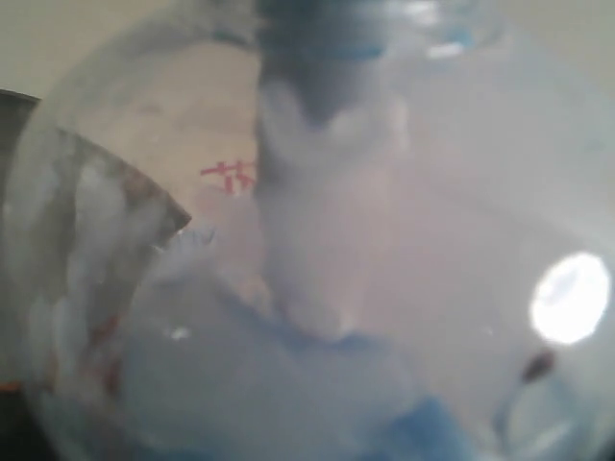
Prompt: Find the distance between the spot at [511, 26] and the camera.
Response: approximately 15.4 inches

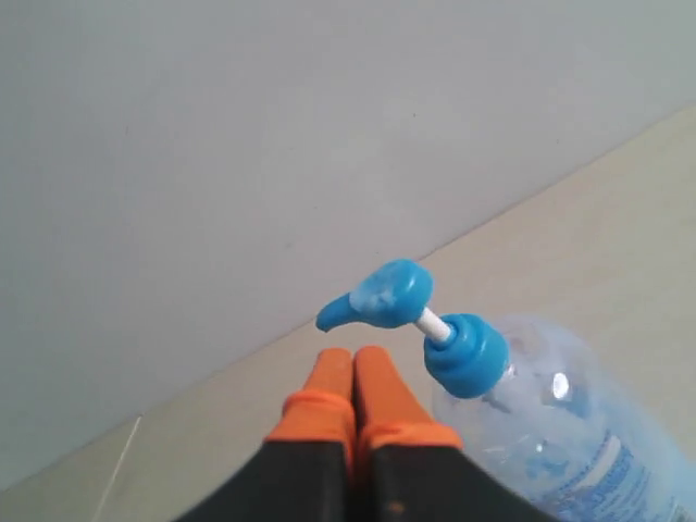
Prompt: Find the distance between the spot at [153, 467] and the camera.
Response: approximately 32.4 inches

